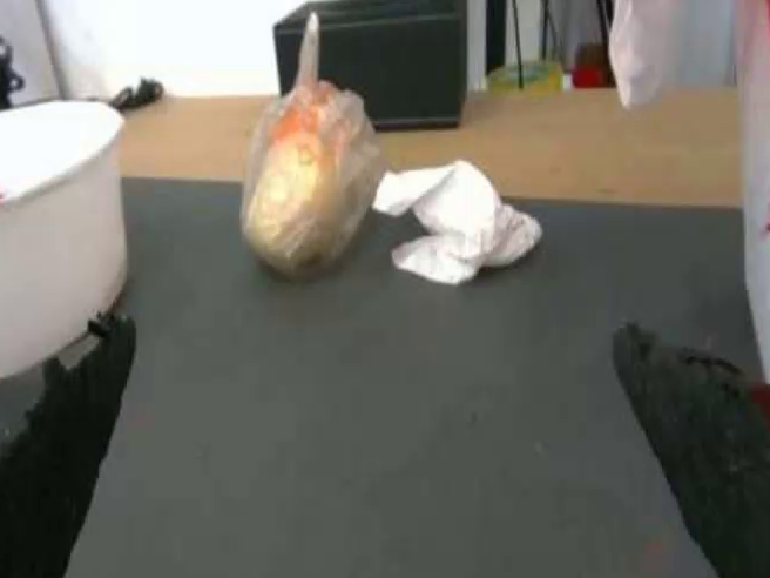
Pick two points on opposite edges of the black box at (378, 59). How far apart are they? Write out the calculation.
Physical span: about 20.0 cm
Edge pixels: (278, 64), (464, 55)
Apparent span = sqrt((464 - 278)^2 + (64 - 55)^2) = 186 px
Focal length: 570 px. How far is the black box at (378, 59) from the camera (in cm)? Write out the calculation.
Depth = focal length * physical span / apparent span = 570 * 20.0 / 186 = 61.3 cm
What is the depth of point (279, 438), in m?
0.290
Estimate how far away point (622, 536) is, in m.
0.231
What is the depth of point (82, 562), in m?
0.249
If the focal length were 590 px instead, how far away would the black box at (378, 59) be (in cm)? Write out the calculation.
Depth = focal length * physical span / apparent span = 590 * 20.0 / 186 = 63.4 cm
